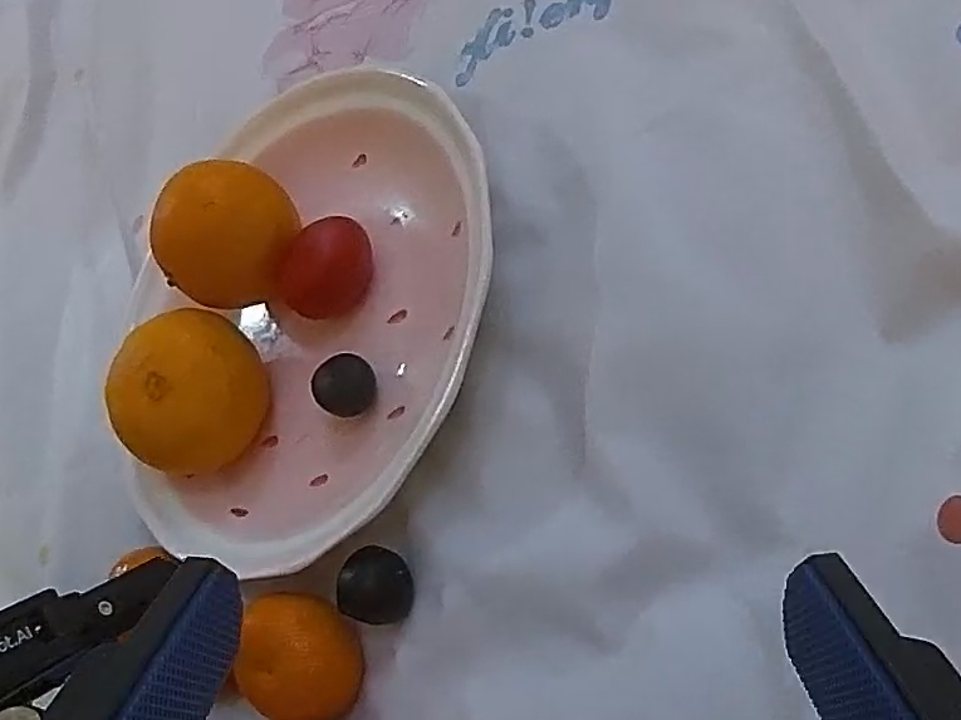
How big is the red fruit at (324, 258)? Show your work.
Real size ≈ 3.6 cm
Edges: (324, 218), (324, 318)
Apparent size = 318 − 218 = 100 px
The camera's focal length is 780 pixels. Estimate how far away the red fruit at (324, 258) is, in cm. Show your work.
Depth = focal length × real size / apparent size = 780 × 3.6 / 100 = 28.1 cm
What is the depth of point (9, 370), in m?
0.366
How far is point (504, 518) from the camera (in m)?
0.220
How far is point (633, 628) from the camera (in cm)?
19.0
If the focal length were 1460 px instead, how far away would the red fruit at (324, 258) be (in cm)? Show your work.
Depth = focal length × real size / apparent size = 1460 × 3.6 / 100 = 52.6 cm
